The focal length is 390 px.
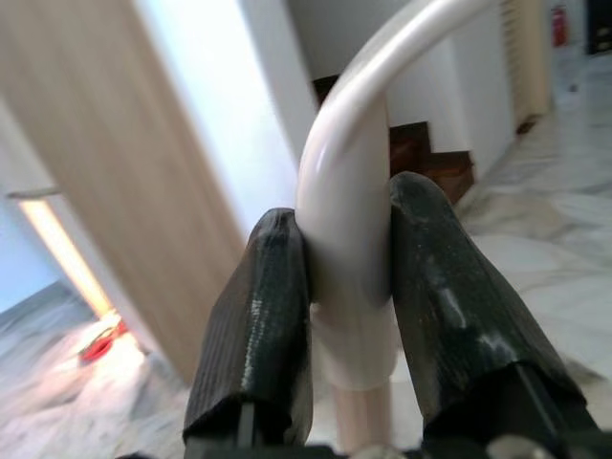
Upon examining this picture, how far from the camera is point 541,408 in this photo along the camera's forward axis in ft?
0.258

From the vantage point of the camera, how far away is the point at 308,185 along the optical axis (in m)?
0.074

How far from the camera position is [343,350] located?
0.313 ft

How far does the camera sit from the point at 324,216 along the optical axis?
7.6 cm

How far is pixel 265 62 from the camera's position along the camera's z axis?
936 mm

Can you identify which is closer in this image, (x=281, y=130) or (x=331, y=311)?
(x=331, y=311)

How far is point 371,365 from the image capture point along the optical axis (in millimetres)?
98

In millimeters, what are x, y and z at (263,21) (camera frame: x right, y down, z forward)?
(-106, -489, 936)

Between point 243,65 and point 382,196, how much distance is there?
98.3 cm

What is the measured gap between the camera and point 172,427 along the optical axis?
1.157 meters

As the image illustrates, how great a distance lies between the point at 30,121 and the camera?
37.46 inches

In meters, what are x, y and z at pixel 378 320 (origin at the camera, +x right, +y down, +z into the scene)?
(0.017, 0.023, 0.090)

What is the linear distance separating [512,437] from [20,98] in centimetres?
118.3

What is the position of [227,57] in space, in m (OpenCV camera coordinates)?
(-0.204, -0.421, 0.985)

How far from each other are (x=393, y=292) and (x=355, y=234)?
17mm

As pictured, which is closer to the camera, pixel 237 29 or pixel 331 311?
pixel 331 311

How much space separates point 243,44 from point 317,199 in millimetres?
975

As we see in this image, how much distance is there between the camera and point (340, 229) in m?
0.076

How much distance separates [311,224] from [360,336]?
3.3cm

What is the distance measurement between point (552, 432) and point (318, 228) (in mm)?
66
